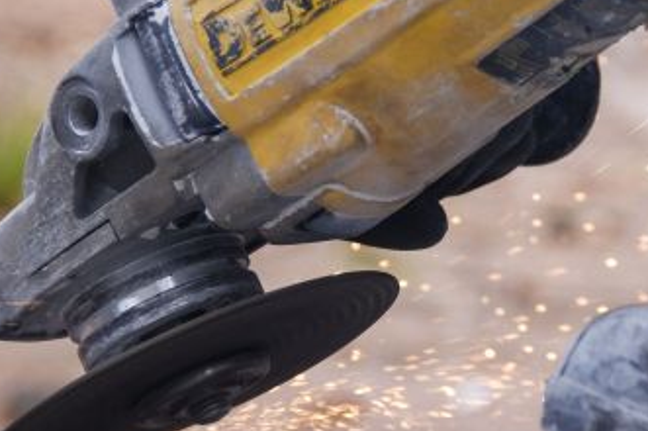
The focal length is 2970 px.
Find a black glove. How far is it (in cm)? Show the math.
Location: (498, 161)
Endpoints: (374, 245), (600, 87)
Size in the image = sqrt((600 - 374)^2 + (245 - 87)^2) = 276 px
True size ≈ 11.6 cm
Depth = focal length * true size / size in the image = 2970 * 11.6 / 276 = 124.8 cm
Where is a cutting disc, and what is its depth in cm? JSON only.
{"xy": [194, 373], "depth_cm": 117.4}
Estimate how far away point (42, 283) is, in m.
1.19
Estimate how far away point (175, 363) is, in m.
1.16
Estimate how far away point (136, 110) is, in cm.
115.2
